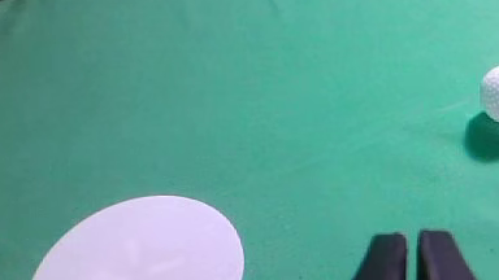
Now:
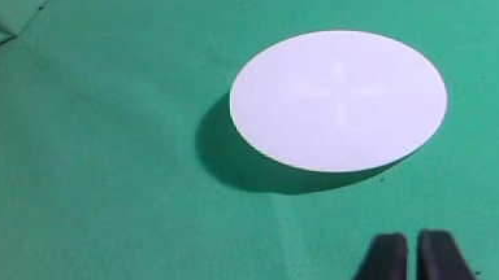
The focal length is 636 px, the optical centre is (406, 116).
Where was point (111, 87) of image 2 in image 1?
out of view
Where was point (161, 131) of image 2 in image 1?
out of view
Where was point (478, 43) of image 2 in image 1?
[262, 177]
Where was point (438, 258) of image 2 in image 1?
on the gripper
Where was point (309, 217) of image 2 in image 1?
out of view
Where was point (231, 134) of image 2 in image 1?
out of view
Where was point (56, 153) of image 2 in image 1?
out of view
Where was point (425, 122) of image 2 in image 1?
out of view
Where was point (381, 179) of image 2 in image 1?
out of view
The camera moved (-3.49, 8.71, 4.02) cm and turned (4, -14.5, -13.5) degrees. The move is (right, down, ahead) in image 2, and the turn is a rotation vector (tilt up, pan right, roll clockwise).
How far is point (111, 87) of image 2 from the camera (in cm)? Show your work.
In image 1: out of view, so can't triangulate
Depth by eye ≈ 31.6 cm
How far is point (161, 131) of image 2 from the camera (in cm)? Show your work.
In image 1: out of view, so can't triangulate
Depth by eye ≈ 28.8 cm
